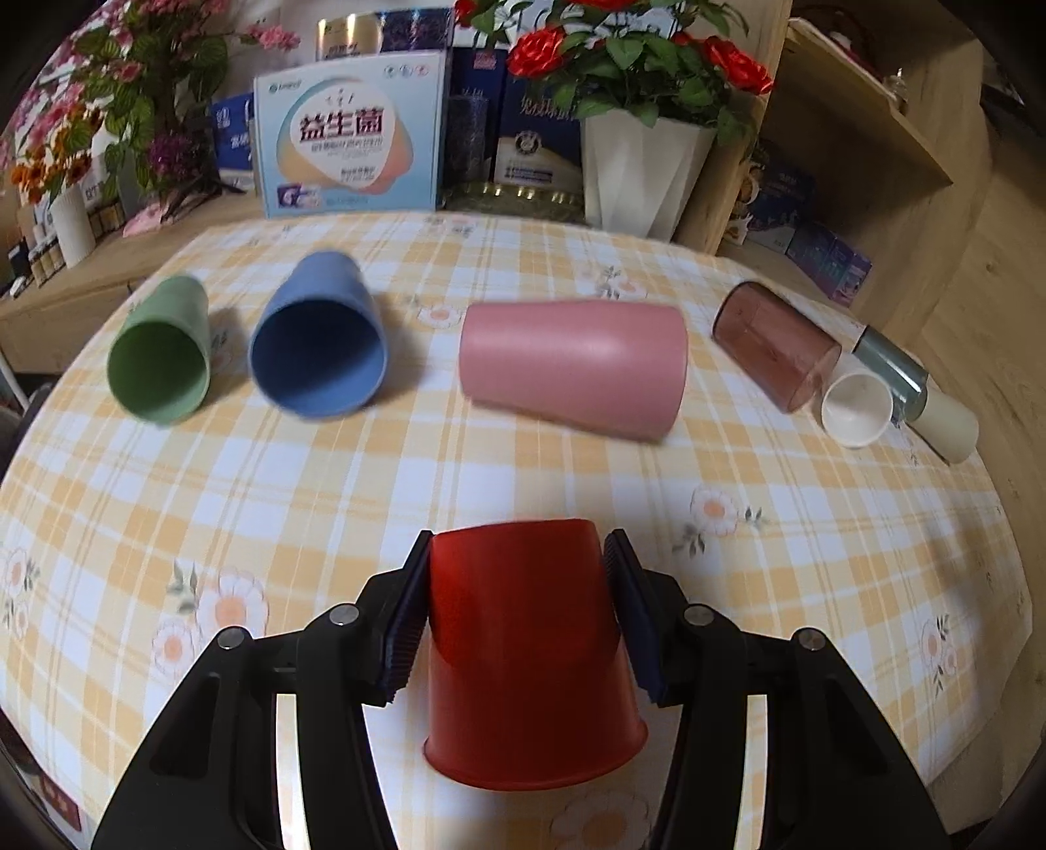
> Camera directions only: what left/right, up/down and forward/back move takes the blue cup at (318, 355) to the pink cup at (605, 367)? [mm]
Right: 158 mm, down: 17 mm and back: 41 mm.
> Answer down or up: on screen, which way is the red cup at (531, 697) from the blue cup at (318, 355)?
Down.
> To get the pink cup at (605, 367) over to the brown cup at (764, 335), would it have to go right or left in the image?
Right.
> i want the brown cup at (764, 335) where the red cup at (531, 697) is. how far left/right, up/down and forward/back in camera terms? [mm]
Left: 176 mm, down: 133 mm and back: 172 mm.
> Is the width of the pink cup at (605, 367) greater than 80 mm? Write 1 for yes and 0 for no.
0
